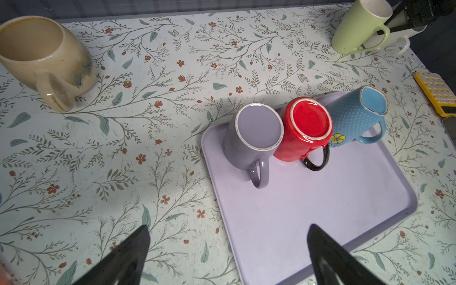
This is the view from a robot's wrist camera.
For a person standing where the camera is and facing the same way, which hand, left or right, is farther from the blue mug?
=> left
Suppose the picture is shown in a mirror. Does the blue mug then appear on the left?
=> yes
